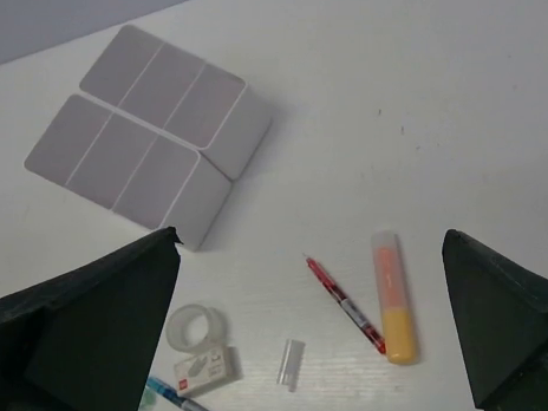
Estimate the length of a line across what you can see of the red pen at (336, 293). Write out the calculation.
Physical span ≈ 11.3 cm
Edge pixels: (306, 258), (384, 348)
Span in pixels = √((384 − 306)² + (348 − 258)²) = 119 px
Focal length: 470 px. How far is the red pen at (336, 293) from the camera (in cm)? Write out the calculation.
Distance = focal length × physical span ÷ span in pixels = 470 × 11.3 ÷ 119 = 44.6 cm
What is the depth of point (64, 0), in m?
0.71
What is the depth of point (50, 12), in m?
0.73
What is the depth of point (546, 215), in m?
0.41
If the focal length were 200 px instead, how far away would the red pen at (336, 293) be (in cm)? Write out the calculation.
Distance = focal length × physical span ÷ span in pixels = 200 × 11.3 ÷ 119 = 19.0 cm
